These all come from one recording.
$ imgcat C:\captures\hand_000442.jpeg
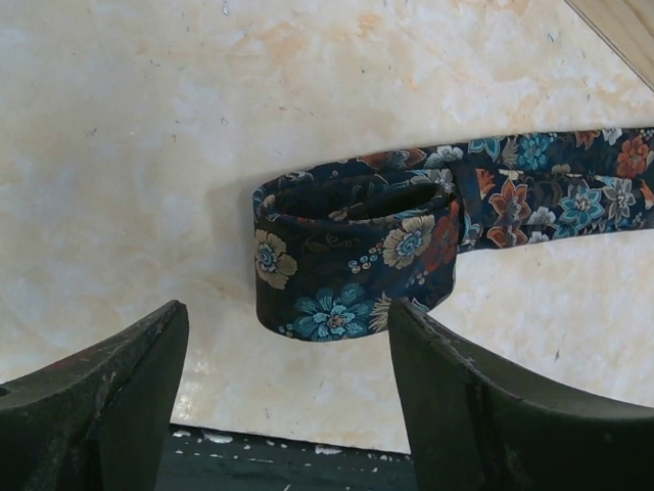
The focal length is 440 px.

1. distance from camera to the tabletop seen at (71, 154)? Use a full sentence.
By my estimate, the tabletop seen at (71, 154) is 16.0 cm from the camera.
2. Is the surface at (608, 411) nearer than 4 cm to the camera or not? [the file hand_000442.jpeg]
no
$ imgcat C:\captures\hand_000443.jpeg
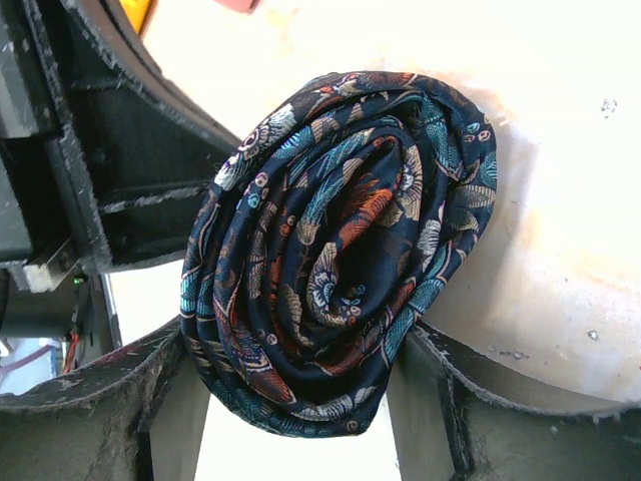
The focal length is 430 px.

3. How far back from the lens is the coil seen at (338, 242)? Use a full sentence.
From the viewpoint of this photo, the coil seen at (338, 242) is 10.8 cm away.
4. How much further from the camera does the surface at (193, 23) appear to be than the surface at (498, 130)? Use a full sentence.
The additional distance from the camera to the surface at (193, 23), beyond the surface at (498, 130), is 17.3 cm.
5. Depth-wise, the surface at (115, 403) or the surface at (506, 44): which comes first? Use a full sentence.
Between the surface at (115, 403) and the surface at (506, 44), the lens is nearest to the surface at (115, 403).
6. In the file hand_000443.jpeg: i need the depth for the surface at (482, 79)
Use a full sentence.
The surface at (482, 79) has a depth from the camera of 13.7 cm.
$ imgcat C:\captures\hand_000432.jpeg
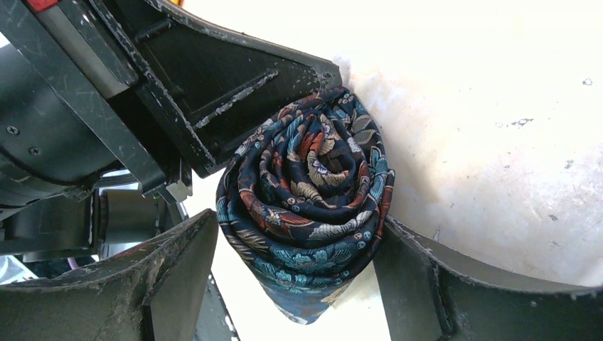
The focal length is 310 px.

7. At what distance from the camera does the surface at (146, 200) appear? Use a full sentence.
Measured from the camera, the surface at (146, 200) is 35.1 cm away.
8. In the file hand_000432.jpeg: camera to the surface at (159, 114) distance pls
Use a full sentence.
The camera's distance to the surface at (159, 114) comes out to 11.9 cm.
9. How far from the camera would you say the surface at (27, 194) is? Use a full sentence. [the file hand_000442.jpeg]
The camera sees the surface at (27, 194) at a depth of 15.5 cm.
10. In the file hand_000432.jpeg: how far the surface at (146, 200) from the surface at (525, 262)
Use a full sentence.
A string stretched from the surface at (146, 200) to the surface at (525, 262) would measure 35.5 cm.
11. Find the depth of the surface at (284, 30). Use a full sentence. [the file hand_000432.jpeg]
Looking through the camera, the surface at (284, 30) is about 21.3 cm away.
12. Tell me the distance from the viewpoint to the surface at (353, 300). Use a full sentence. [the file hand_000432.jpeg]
Looking through the camera, the surface at (353, 300) is about 15.9 cm away.
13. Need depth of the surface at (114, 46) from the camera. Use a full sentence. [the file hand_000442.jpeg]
The surface at (114, 46) is at a depth of 16.3 cm.
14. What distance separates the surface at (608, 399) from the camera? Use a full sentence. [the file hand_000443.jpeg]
Measured from the camera, the surface at (608, 399) is 10.2 cm away.
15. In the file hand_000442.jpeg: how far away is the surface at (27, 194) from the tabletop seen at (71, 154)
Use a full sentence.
A string stretched from the tabletop seen at (71, 154) to the surface at (27, 194) would measure 2.1 cm.
